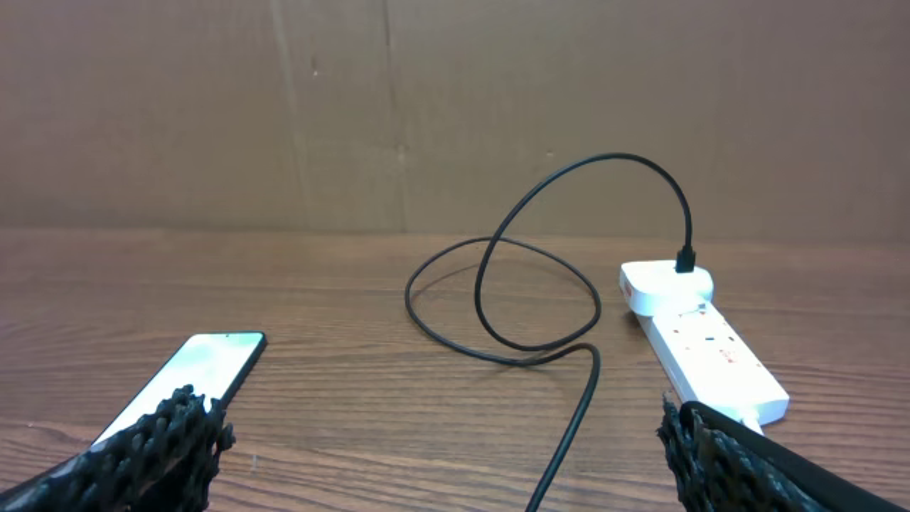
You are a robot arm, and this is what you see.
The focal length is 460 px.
(1) Which way, and how far, should the hand shift sideways to be centered on the phone, in m? Return JSON. Count left as positive.
Solution: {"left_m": 0.205}
(2) Along the direction of approach, how far does the phone lie ahead of the tips, in m? Return JSON.
Solution: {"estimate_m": 0.247}
